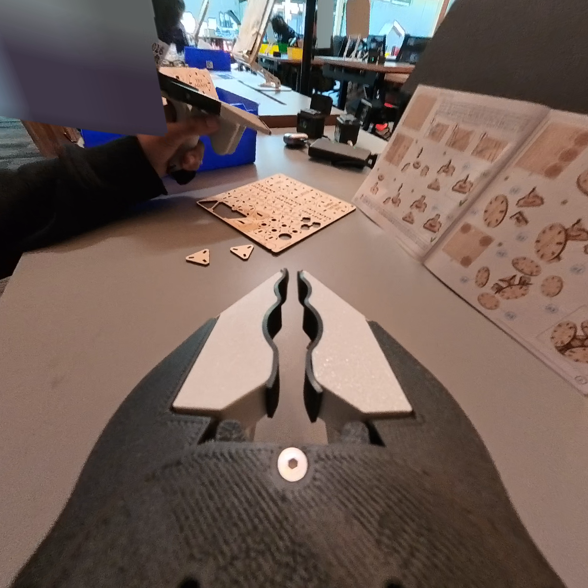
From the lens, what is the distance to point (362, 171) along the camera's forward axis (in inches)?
20.80

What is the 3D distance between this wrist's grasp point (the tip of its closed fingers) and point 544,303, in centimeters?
23.4

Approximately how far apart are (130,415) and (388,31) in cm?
705.0

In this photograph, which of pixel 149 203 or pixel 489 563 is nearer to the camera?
pixel 489 563

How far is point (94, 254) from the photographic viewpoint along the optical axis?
289 mm

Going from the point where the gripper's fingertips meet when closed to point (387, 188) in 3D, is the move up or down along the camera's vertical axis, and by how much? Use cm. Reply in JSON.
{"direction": "up", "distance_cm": 14.3}

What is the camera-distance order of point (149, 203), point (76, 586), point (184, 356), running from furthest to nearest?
point (149, 203), point (184, 356), point (76, 586)

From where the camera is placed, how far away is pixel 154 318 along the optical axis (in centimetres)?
23.0

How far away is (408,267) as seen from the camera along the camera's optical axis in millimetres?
307

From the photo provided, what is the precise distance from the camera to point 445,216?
0.291 m

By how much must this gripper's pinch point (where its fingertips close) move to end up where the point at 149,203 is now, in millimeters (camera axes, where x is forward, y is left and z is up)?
(228, 222, 125)

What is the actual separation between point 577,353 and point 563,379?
0.025 meters

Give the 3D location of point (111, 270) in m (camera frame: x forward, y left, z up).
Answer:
(0.272, 0.201, 0.026)

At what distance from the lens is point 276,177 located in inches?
18.52

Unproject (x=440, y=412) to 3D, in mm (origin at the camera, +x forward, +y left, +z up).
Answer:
(64, -38, -30)

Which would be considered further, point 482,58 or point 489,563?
point 482,58

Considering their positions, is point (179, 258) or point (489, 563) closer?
point (489, 563)

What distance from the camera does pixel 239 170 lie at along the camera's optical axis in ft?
1.616

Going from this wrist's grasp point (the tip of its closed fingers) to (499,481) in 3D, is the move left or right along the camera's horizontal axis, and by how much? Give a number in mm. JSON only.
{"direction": "right", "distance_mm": 42}

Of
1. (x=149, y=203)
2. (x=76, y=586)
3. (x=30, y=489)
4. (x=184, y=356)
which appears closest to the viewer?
(x=76, y=586)

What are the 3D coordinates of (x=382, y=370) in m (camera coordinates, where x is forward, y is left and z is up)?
(0.075, -0.027, -0.023)

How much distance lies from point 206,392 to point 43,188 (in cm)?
37.9

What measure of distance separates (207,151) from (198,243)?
253 millimetres

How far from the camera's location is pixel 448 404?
0.215 feet

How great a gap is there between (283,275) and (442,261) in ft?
0.810

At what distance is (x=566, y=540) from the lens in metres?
0.140

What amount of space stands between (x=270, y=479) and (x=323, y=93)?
5.007 m
